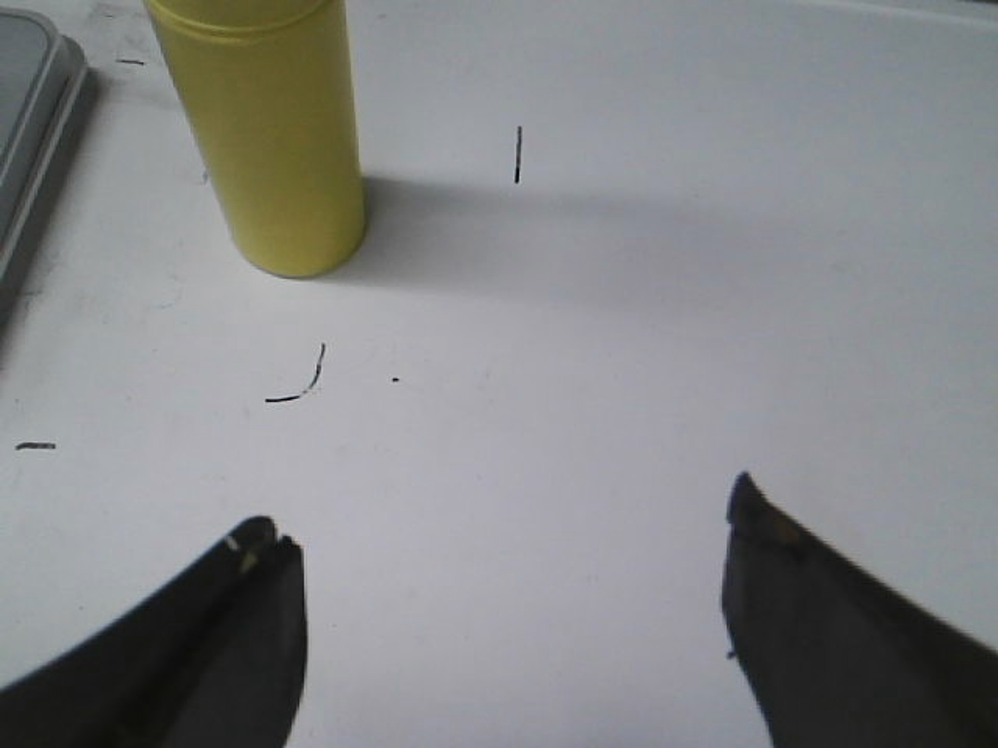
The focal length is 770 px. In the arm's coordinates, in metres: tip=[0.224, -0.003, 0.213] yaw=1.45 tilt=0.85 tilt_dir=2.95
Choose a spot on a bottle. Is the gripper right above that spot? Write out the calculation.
Bottle: at (278, 133)
Going straight down, the gripper lands at: (473, 685)
Offset right in the image ≈ -0.075 m
Offset up in the image ≈ 0.175 m
Image right, in the arm's axes = (cos(yaw), sin(yaw)) = (cos(1.45), sin(1.45)) = (0.121, 0.993)
Image up, in the arm's axes = (-sin(yaw), cos(yaw)) = (-0.993, 0.121)
Move = offset right × image right + offset up × image up = -0.075 × (0.121, 0.993) + 0.175 × (-0.993, 0.121) = (-0.183, -0.053) m
Goal = tip + move = (0.224, -0.003) + (-0.183, -0.053) = (0.041, -0.056) m
Length of the move = √((-0.183)² + (-0.053)²) = 0.191 m
Lined up (within 0.02 m)? 0.191 ≥ 0.02, so no
